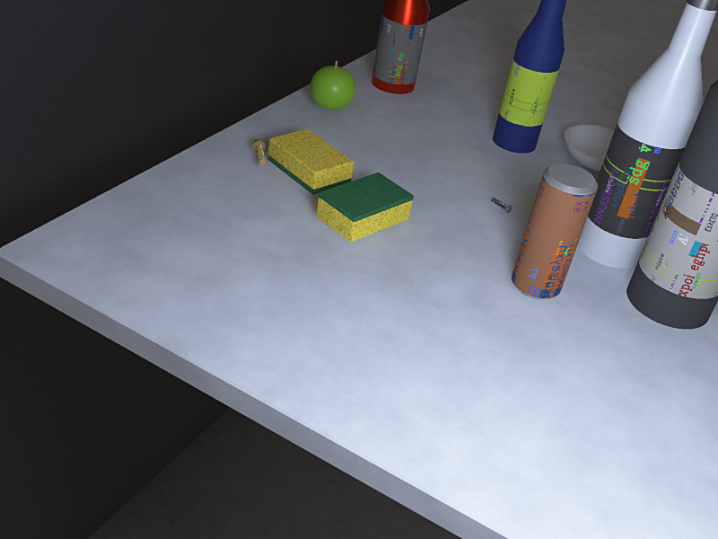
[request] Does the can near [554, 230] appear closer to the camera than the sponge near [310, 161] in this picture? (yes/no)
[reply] yes
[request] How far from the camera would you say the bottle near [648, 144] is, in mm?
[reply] 865 millimetres
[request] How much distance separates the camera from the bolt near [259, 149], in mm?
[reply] 1026 millimetres
